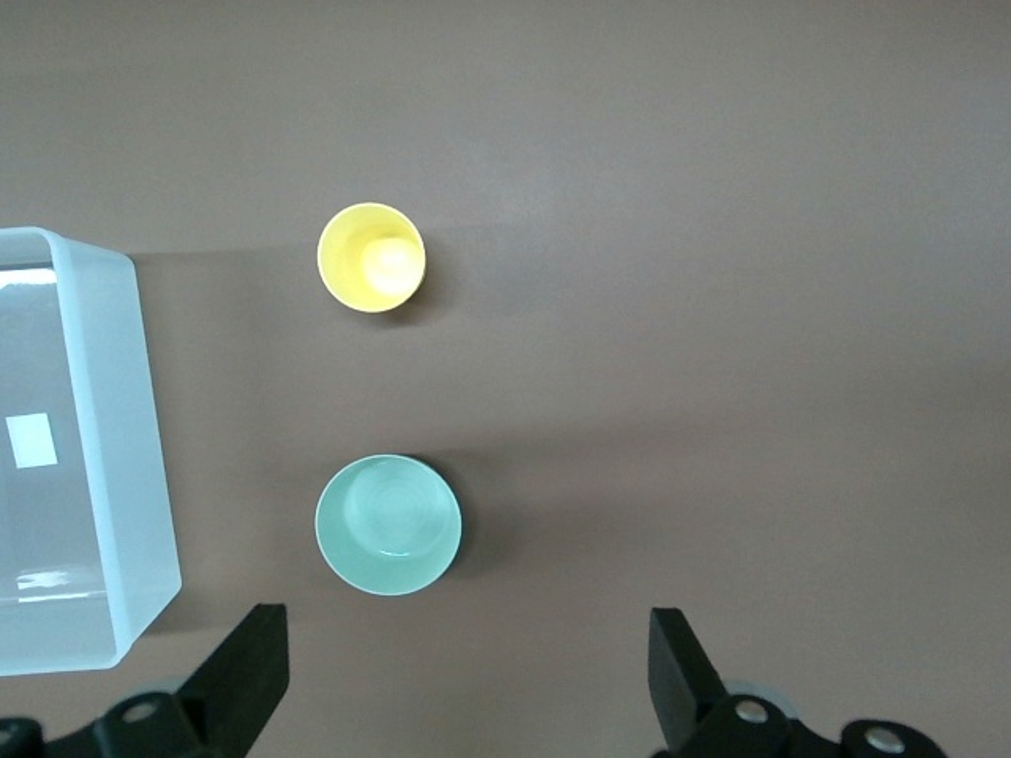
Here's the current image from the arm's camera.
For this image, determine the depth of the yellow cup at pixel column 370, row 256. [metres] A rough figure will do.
0.51
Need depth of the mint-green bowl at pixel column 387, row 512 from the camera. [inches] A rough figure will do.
22
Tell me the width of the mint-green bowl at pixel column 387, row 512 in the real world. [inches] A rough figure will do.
5
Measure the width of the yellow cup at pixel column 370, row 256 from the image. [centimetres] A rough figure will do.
8
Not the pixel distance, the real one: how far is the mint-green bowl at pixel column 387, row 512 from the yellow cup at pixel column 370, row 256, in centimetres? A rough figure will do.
22
